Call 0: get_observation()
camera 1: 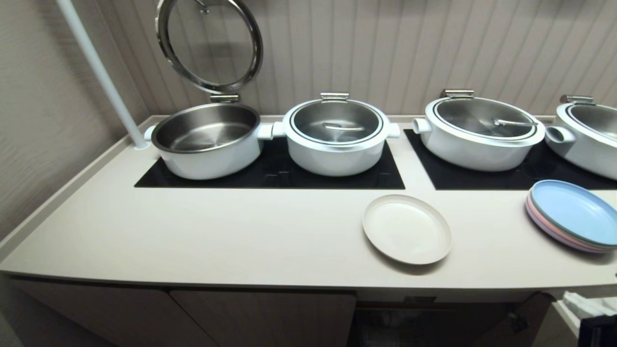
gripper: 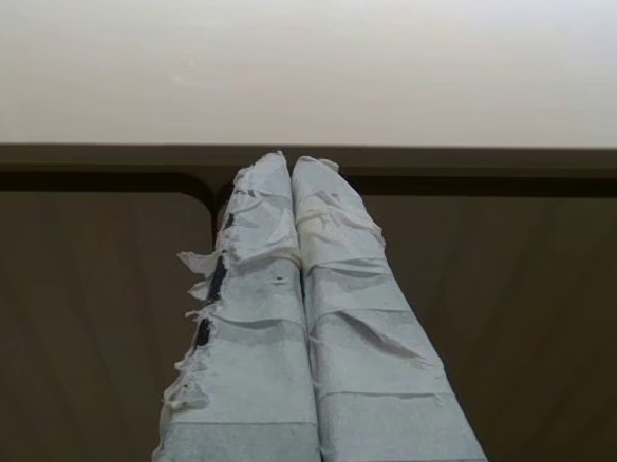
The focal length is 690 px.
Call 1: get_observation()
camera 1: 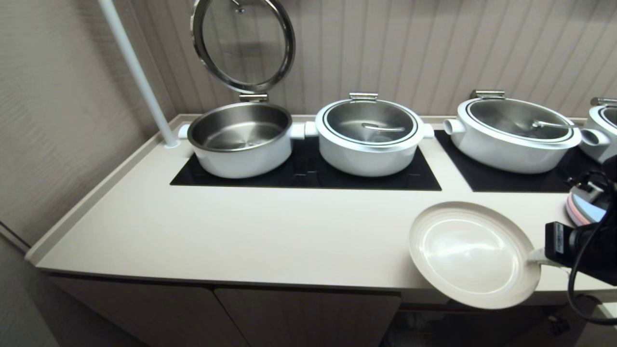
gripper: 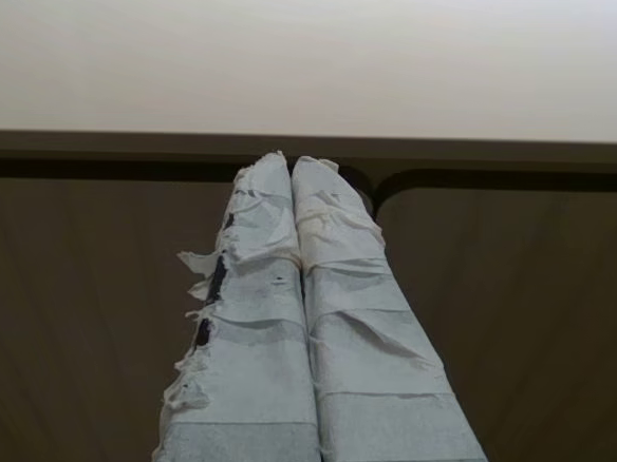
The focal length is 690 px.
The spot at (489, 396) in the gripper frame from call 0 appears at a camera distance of 23.7 inches.
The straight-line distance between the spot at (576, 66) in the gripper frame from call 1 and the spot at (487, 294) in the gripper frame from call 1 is 6.4 inches.
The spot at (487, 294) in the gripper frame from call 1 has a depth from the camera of 19.7 inches.
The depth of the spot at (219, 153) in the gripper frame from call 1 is 15.6 inches.
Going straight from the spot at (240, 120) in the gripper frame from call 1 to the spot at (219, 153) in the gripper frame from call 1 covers 0.9 inches.
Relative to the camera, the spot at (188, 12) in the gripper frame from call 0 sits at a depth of 17.6 inches.
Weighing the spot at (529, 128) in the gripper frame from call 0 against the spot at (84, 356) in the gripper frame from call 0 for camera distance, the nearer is the spot at (529, 128) in the gripper frame from call 0.
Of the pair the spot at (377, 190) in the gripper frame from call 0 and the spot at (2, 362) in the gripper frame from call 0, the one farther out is the spot at (2, 362) in the gripper frame from call 0.
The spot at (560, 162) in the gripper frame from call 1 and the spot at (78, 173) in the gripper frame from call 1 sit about 11.1 inches from each other.
